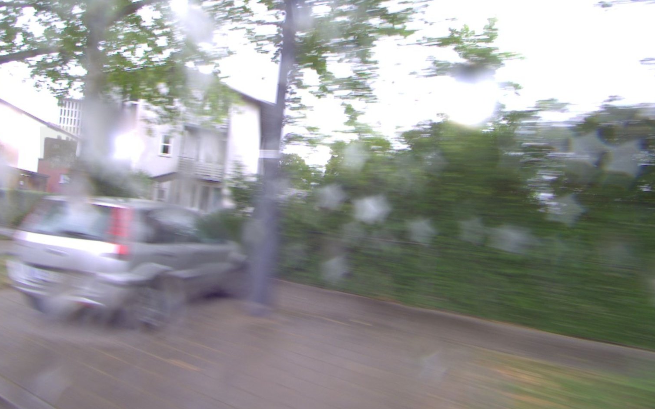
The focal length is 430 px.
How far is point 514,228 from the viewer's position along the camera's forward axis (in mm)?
8139

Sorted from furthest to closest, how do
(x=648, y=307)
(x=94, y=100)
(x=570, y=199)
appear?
(x=94, y=100) > (x=570, y=199) > (x=648, y=307)

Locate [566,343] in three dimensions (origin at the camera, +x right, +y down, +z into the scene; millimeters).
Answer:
(3832, 2156, 6990)

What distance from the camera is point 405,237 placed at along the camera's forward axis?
925 cm

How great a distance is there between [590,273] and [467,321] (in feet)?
7.09

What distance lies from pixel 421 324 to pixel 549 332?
7.82ft

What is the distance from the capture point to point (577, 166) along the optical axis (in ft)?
25.1

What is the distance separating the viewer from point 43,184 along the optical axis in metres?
29.8

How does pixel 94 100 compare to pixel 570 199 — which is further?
pixel 94 100

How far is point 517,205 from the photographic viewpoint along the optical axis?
8.59 metres

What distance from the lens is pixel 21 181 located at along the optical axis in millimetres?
26771

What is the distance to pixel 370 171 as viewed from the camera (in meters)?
11.3

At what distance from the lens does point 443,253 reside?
8.70 meters

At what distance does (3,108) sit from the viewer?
6228 centimetres

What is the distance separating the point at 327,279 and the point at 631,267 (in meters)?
5.64

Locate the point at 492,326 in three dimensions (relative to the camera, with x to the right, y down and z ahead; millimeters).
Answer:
(2896, 2081, 7617)

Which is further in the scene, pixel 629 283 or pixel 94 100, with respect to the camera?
pixel 94 100

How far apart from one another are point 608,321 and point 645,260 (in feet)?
3.64

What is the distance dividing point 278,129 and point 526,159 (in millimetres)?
4536

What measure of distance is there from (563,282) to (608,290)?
0.66m

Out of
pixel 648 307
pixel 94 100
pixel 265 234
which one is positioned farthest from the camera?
pixel 94 100

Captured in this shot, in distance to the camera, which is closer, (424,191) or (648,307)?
(648,307)

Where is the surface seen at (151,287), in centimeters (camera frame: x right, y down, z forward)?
(-210, 96, 496)
